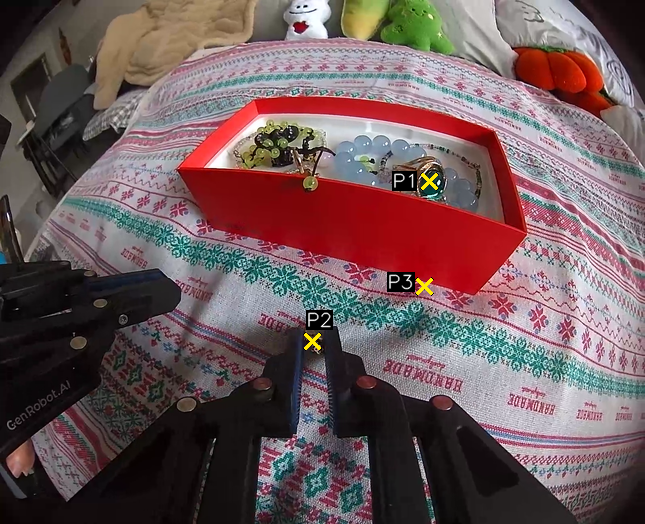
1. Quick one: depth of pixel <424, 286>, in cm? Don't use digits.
thirteen centimetres
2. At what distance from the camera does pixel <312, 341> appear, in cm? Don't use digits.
twelve centimetres
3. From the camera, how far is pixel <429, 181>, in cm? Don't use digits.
eleven centimetres
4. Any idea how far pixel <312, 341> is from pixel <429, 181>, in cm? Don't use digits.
ten centimetres
